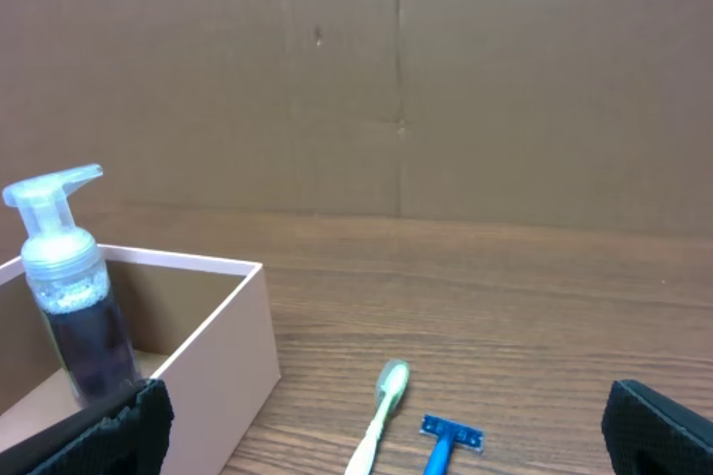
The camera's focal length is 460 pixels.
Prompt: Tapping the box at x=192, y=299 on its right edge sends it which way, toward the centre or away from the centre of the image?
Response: away from the centre

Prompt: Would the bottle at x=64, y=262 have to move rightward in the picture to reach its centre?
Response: yes

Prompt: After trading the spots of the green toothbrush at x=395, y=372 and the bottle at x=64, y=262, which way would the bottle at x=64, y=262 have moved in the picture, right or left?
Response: right

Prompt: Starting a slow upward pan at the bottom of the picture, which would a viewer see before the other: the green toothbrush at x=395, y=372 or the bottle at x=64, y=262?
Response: the green toothbrush

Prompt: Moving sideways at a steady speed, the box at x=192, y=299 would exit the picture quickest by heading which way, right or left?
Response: left

